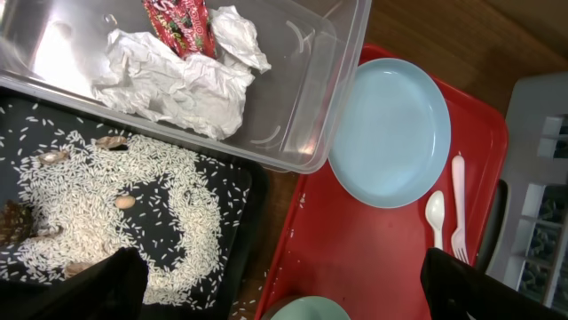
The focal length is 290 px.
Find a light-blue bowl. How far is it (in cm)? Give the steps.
Pixel: (391, 143)
Edges: (372, 206), (417, 67)
Size in the image = √((417 − 372)² + (206 − 67)²) = 146 px
True size ≈ 18.5 cm
Distance from the camera = focal length × true size / size in the image = 290 × 18.5 / 146 = 36.7 cm
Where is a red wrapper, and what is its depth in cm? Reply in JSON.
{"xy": [180, 21], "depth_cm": 27.0}
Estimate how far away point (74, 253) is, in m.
0.28
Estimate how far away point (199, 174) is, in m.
0.31
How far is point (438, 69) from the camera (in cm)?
40.2
